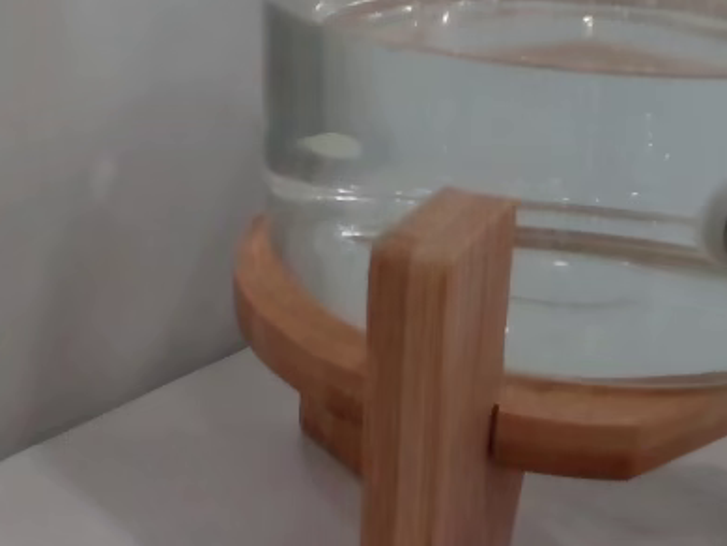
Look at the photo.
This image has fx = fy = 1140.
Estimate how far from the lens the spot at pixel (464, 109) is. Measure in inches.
It's 8.3 inches away.
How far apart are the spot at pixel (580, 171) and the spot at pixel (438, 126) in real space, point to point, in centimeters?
Just about 2.8 centimeters.
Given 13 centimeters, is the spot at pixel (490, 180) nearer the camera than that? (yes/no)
no
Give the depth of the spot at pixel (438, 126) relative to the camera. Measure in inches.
8.5 inches from the camera.
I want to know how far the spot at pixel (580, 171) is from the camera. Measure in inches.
8.2 inches from the camera.
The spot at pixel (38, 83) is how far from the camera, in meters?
Roughly 0.341 meters.
